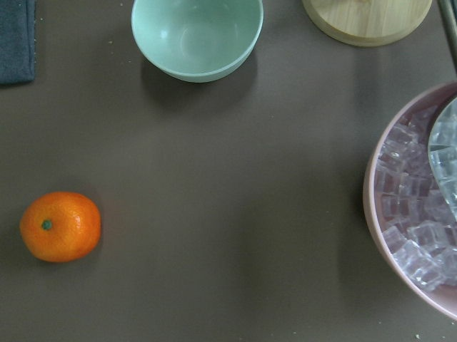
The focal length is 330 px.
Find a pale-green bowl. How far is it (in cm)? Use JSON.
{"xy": [194, 32], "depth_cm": 38.8}
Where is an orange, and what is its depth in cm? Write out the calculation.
Pixel: (61, 226)
Edges: (60, 192), (60, 262)
Span in the image = 262 − 192 = 70 px
True span ≈ 6.9 cm
Depth = focal length × true span ÷ span in the image = 330 × 6.9 ÷ 70 = 32.5 cm
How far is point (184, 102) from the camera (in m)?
0.383
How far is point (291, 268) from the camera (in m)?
0.347
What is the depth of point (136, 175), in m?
0.374
